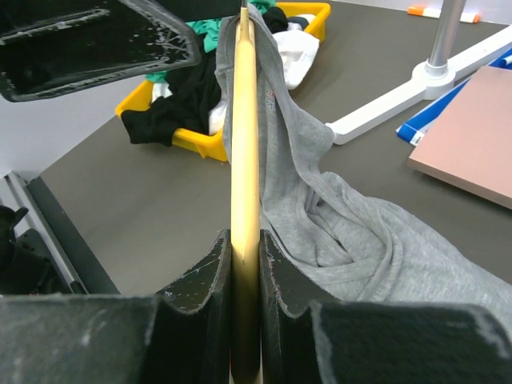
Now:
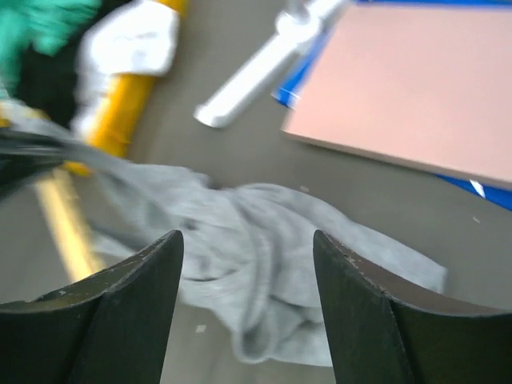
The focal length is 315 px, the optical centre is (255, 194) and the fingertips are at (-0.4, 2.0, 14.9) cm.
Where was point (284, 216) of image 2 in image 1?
[406, 226]
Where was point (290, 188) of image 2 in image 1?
[405, 209]
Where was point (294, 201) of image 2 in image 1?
[409, 220]
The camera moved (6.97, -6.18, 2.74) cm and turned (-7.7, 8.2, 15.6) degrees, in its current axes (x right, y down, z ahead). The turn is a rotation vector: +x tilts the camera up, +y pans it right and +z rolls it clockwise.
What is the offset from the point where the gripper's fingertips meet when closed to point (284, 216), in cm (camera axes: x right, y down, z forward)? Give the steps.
Match in image 1: (406, 226)
Lens distortion: small
Without the rotation = (406, 226) rotated by (7.7, -8.2, -15.6) degrees = (352, 150)
Parallax in x = 352 - 284 = 68 px
Pixels from centre = 352 - 255 = 97 px
Depth = (focal length * move right - pixels from centre * move ahead) / parallax = (315 * 6.97 - 97 * 2.74) / 68 = (2195.55 - 265.78) / 68 = 1929.77 / 68 = 28.4 cm
Right of the camera = (x - centre x) * depth / focal length = (284 - 255) * 28.4 / 315 = 2.6 cm
Down from the camera = (y - centre y) * depth / focal length = (216 - 194) * 28.4 / 315 = 2.0 cm
From the fingertips = (right, down, depth) - fingertips = (2.6, 2.0, 28.4) - (-0.4, 2.0, 14.9) = (3.0, 0.0, 13.5) cm
Is that point where the fingertips would close? no
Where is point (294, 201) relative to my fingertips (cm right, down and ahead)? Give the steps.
Match in image 1: (409, 220)
Lens distortion: small
Without the rotation = (409, 220) rotated by (7.7, -8.2, -15.6) degrees = (353, 143)
Parallax in x = 353 - 294 = 59 px
Pixels from centre = 353 - 255 = 98 px
Depth = (focal length * move right - pixels from centre * move ahead) / parallax = (315 * 6.97 - 98 * 2.74) / 59 = (2195.55 - 268.52) / 59 = 1927.03 / 59 = 32.7 cm
Right of the camera = (x - centre x) * depth / focal length = (294 - 255) * 32.7 / 315 = 4.0 cm
Down from the camera = (y - centre y) * depth / focal length = (201 - 194) * 32.7 / 315 = 0.7 cm
From the fingertips = (right, down, depth) - fingertips = (4.0, 0.7, 32.7) - (-0.4, 2.0, 14.9) = (4.4, -1.3, 17.8) cm
Is that point where the fingertips would close? no
